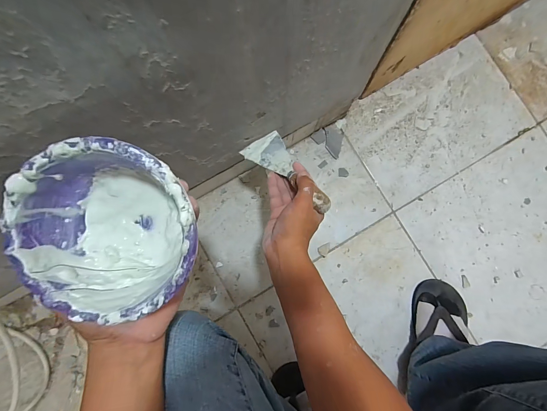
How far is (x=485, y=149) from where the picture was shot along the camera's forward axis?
615 millimetres

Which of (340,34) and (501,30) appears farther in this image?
(501,30)

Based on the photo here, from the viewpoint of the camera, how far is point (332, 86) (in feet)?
1.382

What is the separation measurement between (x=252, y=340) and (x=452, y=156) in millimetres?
608

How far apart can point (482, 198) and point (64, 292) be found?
748 mm

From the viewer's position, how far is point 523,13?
2.111ft

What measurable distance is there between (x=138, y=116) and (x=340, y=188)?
45.5cm

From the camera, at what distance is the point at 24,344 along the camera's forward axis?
0.587 meters

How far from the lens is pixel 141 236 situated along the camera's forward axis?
0.249m

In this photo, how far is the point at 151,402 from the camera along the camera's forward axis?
243 millimetres

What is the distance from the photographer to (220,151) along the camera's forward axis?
0.437m

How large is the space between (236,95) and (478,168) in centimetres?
59.5

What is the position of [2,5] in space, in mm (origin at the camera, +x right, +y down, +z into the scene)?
(-127, -94, 135)

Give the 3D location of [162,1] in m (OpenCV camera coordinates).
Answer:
(-0.068, -0.125, 0.172)

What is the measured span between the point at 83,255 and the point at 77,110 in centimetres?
11.8

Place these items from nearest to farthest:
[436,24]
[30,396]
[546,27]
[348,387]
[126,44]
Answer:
[126,44] < [348,387] < [436,24] < [30,396] < [546,27]

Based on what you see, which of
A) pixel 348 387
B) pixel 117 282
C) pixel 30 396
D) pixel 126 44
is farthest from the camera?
pixel 30 396

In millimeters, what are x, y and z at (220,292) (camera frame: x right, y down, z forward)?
(-114, 189, 602)

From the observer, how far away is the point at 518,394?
29.3cm

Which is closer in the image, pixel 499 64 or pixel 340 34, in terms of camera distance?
pixel 340 34

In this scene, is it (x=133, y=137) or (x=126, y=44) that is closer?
(x=126, y=44)

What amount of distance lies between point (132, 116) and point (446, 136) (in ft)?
2.120

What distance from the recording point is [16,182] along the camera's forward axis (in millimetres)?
190
